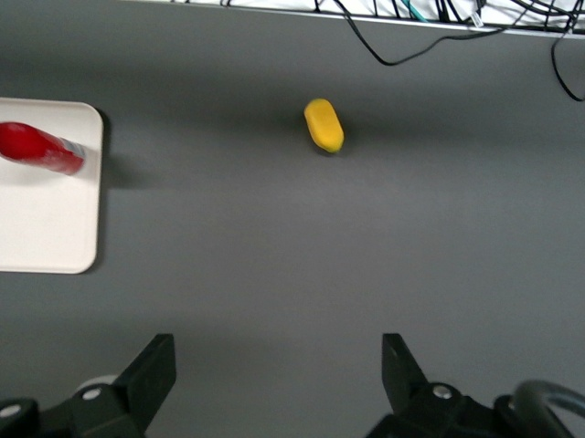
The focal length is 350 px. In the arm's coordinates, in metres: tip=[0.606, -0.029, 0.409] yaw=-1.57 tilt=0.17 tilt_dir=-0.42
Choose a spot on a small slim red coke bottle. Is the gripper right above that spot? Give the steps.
Small slim red coke bottle: at (27, 145)
Spot straight below the gripper: (274, 259)
Gap right in the image: about -0.302 m
Gap up in the image: about 0.158 m
Image right, in the arm's axes = (cos(yaw), sin(yaw)) = (cos(-1.57), sin(-1.57)) = (0.001, -1.000)
Image up, in the arm's axes = (-sin(yaw), cos(yaw)) = (1.000, 0.001)
Move = gap right * image right + gap up * image up = -0.302 * (0.001, -1.000) + 0.158 * (1.000, 0.001) = (0.158, 0.302) m
Target = tip + move = (0.606, -0.029) + (0.158, 0.302) = (0.764, 0.273) m
Distance to move = sqrt(0.158^2 + 0.302^2) = 0.341 m
Lined up (within 0.02 m)? 0.341 >= 0.02, so no
